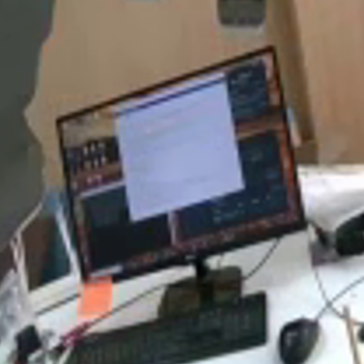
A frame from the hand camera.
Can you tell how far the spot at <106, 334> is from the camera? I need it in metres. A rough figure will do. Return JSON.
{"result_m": 1.1}
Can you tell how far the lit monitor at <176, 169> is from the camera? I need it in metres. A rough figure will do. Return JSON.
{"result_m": 1.1}
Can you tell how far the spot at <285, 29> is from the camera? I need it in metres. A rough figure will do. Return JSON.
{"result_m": 2.6}
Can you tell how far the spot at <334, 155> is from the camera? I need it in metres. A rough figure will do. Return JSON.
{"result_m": 2.2}
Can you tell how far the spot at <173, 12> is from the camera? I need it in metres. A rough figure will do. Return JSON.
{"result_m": 2.7}
